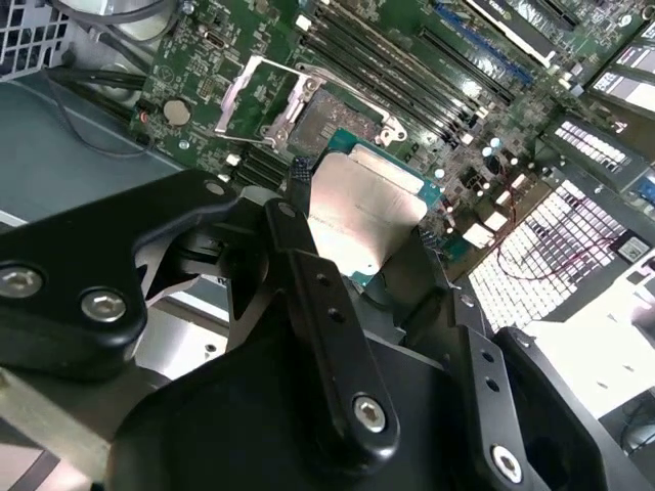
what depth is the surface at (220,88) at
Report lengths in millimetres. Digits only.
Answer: 310
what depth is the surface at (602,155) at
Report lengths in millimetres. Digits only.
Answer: 260
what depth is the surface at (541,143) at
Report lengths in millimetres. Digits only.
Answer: 331
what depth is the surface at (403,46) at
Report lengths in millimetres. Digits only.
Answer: 292
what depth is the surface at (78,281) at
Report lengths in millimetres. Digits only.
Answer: 64
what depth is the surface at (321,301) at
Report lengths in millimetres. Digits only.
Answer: 80
